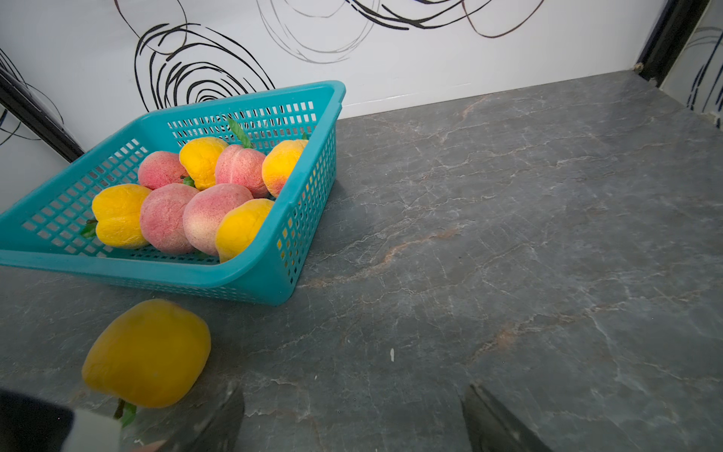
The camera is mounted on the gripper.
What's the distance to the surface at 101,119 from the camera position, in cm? Roughly 59.8 centimetres.
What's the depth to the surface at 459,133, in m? Roughly 0.363 metres.
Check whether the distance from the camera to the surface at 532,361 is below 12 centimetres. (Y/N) N.
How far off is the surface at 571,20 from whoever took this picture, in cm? Roughly 37.5 centimetres.
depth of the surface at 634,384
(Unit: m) Roughly 0.156 metres.
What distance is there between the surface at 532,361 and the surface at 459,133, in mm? Roughly 284 millimetres.
